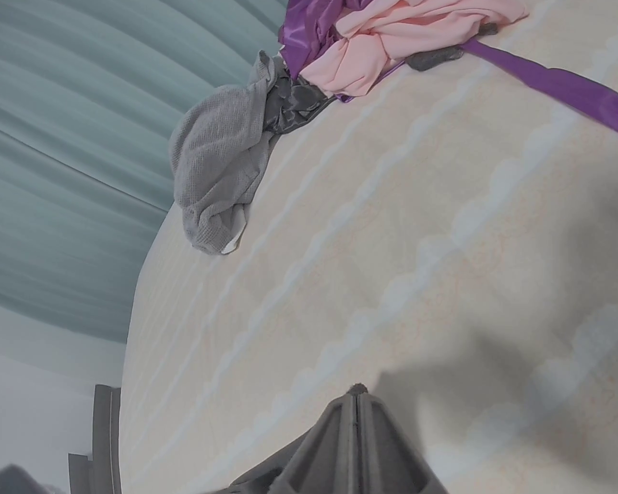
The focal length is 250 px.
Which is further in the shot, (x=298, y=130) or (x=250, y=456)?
(x=298, y=130)

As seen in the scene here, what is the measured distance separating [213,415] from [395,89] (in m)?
0.35

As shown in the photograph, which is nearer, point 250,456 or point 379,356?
point 379,356

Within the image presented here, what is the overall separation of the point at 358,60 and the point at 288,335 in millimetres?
257

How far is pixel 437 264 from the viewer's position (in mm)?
109

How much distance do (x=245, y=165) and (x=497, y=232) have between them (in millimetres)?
316

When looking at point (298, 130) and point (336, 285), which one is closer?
point (336, 285)

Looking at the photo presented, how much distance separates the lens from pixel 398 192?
0.15 metres

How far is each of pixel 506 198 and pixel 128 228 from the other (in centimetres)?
190.2

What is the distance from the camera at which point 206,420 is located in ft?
0.71

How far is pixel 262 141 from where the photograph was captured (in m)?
0.34

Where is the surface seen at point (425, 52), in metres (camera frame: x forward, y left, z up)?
(0.170, -0.092, 0.171)

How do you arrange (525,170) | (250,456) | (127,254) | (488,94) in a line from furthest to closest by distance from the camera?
(127,254) > (250,456) > (488,94) > (525,170)

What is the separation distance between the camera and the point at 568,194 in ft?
0.24

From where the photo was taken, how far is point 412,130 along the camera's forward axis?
6.27 inches

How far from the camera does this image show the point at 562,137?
80mm

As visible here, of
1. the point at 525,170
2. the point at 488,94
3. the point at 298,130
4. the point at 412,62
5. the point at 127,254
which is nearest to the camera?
the point at 525,170

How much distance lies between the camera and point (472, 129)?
122 mm

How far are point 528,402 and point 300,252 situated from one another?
17.2 centimetres

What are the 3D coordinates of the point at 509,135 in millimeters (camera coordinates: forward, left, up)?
(103, -106, 65)

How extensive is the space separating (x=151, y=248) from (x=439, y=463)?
1498 mm

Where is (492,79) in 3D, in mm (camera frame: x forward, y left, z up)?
(124, -118, 119)

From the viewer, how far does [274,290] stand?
20.3cm
